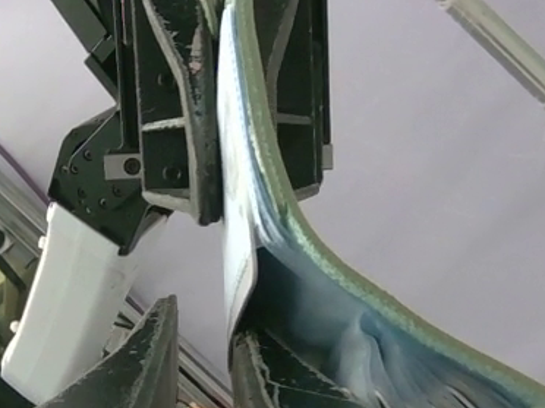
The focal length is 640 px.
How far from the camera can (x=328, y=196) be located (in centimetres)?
68.3

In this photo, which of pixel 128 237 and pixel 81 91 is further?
pixel 81 91

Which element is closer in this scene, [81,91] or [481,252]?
[481,252]

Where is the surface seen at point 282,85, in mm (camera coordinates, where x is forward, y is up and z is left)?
(208, 38, -3)

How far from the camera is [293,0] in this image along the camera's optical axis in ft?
0.608

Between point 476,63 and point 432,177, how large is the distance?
0.376 ft

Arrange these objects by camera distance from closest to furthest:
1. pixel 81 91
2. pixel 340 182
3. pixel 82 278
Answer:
pixel 82 278 < pixel 340 182 < pixel 81 91

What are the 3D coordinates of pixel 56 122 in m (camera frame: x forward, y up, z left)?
(0.739, 0.098, 0.258)

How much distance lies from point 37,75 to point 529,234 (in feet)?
1.840

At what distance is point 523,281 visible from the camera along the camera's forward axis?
0.662 meters

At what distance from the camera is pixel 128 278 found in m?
0.387

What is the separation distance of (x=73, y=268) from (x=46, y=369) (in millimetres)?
92

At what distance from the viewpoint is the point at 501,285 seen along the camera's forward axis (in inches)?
26.33

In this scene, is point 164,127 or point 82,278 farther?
point 82,278

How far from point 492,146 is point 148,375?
1.916ft

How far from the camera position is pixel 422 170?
649mm

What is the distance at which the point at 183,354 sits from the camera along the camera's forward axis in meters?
0.768

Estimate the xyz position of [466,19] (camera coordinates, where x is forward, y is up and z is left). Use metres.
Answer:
(0.466, 0.129, -0.134)

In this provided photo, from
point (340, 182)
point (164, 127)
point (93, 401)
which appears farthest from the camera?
point (340, 182)

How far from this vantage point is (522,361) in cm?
69.0

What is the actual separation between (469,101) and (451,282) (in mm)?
189

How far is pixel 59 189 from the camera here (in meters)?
0.340

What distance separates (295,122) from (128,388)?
133 mm
